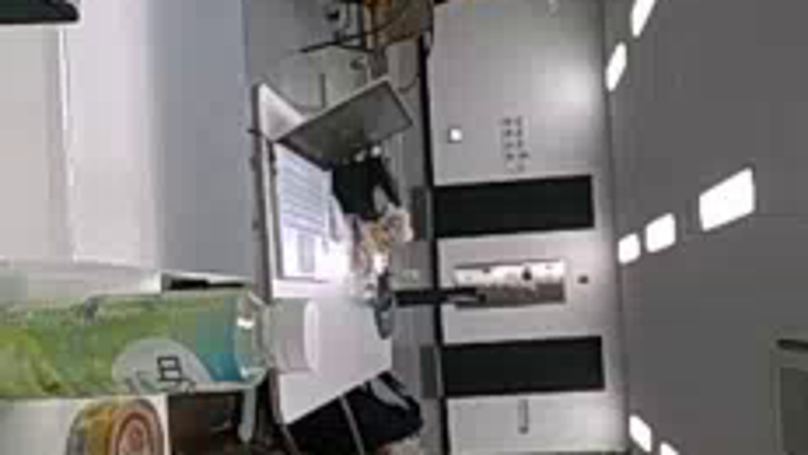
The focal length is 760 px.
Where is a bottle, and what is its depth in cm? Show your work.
Location: (180, 341)
Opposite edges: (142, 297), (147, 395)
Size in the image = sqrt((147 - 142)**2 + (395 - 297)**2) = 98 px
Actual size ~ 5.2 cm
Depth = focal length * actual size / size in the image = 760 * 5.2 / 98 = 40.3 cm
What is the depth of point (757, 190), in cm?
465.0
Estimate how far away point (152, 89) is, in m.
0.63
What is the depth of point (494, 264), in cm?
882.7
